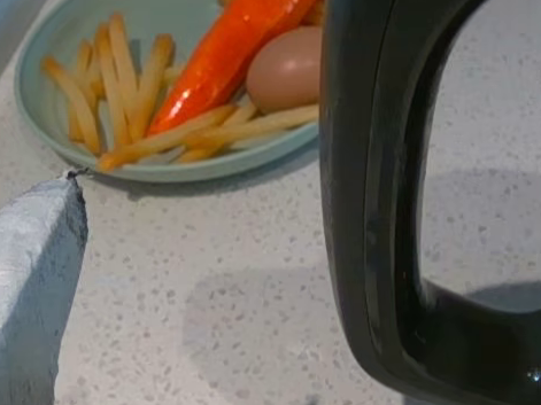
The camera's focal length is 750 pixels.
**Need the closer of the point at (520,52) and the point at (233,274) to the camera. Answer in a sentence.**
The point at (233,274) is nearer the lens.

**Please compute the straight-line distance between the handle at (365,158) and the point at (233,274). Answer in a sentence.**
They're about 20.3 centimeters apart.

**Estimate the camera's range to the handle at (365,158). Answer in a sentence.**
The camera is 13.3 centimeters from the handle at (365,158).

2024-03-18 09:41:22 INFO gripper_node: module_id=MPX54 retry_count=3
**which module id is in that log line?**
The module id is MPX54.

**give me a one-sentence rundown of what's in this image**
A pale green plate of fries, a shiny orange item and a brown egg sits on a speckled light countertop, with a large black handle-like loop on the right and a silvery-grey tapered piece at the lower left.

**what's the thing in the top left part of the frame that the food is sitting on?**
It's a pale green plate.

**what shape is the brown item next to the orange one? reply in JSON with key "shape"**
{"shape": "oval"}

